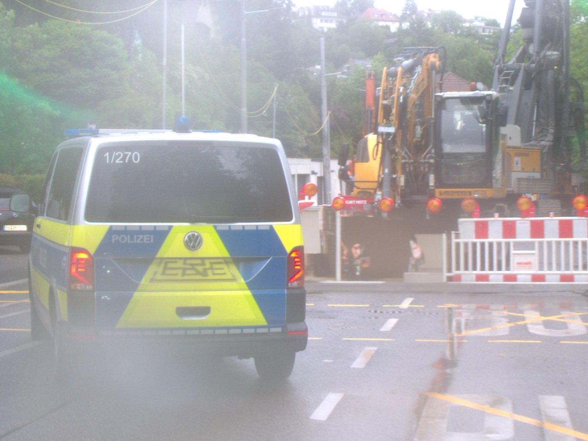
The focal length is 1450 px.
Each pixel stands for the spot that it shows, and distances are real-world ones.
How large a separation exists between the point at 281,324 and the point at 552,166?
3876cm

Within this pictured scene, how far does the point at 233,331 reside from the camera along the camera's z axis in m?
10.1

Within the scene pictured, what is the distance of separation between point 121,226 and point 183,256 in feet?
1.55

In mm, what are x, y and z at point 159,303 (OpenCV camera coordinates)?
(-936, 575, 10102)

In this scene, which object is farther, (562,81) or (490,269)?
(562,81)

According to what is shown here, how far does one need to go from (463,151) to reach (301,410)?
15640mm

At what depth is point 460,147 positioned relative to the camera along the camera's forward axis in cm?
2536

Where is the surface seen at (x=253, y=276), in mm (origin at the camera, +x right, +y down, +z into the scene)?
(-283, 390, 10200)

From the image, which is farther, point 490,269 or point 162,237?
point 490,269

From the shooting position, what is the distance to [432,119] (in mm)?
26223

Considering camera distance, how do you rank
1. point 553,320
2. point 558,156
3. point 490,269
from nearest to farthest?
point 553,320, point 490,269, point 558,156

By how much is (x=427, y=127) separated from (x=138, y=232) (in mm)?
16503

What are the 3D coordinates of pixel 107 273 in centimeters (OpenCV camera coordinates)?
(-128, 36, 1000)

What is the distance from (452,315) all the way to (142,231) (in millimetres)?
7846

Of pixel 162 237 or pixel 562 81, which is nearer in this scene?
pixel 162 237

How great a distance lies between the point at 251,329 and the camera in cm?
1022

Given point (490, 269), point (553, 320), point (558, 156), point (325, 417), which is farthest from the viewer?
point (558, 156)

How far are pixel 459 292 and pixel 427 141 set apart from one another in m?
6.20

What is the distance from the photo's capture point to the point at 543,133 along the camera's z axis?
162 ft

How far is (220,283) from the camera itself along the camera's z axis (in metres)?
10.2

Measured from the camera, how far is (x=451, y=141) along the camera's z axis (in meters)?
25.3

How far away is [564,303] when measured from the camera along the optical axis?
1998 centimetres

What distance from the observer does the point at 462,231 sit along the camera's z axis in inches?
962
